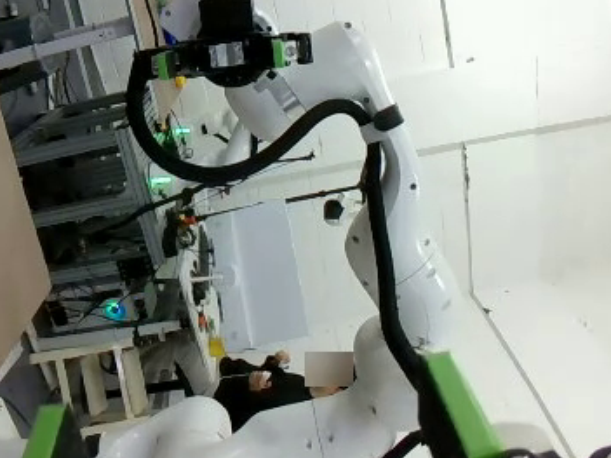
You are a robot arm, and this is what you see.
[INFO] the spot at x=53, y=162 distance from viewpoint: 2.52 metres
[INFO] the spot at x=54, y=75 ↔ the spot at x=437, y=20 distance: 2.28 metres
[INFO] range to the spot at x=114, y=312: 2.66 metres
